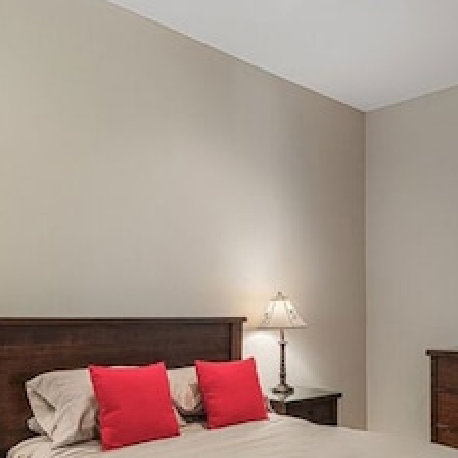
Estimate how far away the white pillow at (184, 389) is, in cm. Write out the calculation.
Edges: (180, 367), (191, 420)
True size: about 30.2 cm
Size in the image = sqrt((191 - 180)^2 + (420 - 367)^2) = 54 px
Focal length: about 590 px
Depth = focal length * true size / size in the image = 590 * 30.2 / 54 = 330.0 cm
